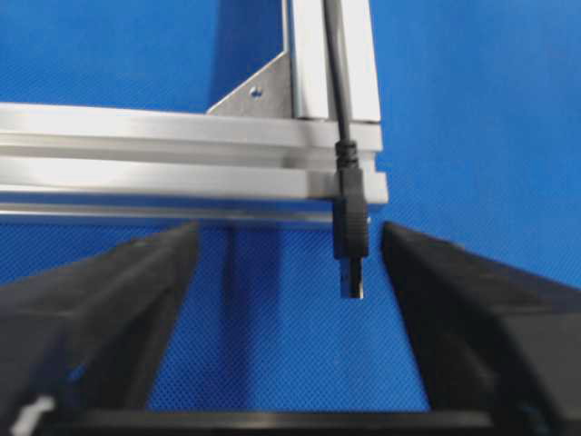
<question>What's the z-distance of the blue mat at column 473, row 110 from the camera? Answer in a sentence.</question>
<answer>The estimated depth of the blue mat at column 473, row 110 from the camera is 247 mm.</answer>
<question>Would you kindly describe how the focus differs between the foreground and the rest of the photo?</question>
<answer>The dark shapes in the foreground are blurry, while the things beyond them are much sharper.</answer>
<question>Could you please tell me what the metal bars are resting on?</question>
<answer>The metal bars are resting on a blue surface.</answer>
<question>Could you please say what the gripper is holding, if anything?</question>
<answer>Nothing.</answer>
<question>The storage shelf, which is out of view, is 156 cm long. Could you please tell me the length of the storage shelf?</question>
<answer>The storage shelf is 156 cm long.</answer>
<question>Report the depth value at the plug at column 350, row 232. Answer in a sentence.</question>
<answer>Along the camera's viewing axis, the plug at column 350, row 232 is 175 mm out.</answer>
